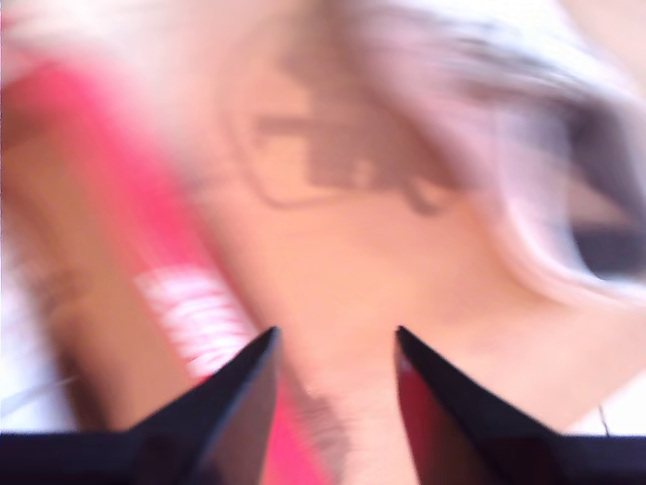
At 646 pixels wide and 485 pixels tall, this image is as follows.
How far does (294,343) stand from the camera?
323 mm

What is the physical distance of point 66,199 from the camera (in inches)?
11.92

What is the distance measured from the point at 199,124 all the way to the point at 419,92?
0.155 meters

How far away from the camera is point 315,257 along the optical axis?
322 millimetres

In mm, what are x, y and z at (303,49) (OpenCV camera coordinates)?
(-18, -135, 320)

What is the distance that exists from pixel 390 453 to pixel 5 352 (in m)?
0.279

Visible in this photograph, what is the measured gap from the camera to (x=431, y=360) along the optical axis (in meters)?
0.108

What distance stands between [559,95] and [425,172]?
10.4cm

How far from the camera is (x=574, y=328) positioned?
12.38 inches

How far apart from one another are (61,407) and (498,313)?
1.021 feet

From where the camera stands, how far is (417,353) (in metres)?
0.112

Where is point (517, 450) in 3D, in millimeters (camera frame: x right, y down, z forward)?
(26, 29, 63)

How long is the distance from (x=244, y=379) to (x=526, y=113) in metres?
0.290

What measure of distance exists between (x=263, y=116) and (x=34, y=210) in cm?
16.5

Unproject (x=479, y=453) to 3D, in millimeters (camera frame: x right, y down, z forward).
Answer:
(24, 34, 74)

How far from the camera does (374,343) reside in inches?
12.61

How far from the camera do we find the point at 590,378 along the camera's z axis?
0.314 metres

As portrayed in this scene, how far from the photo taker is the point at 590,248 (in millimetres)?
312
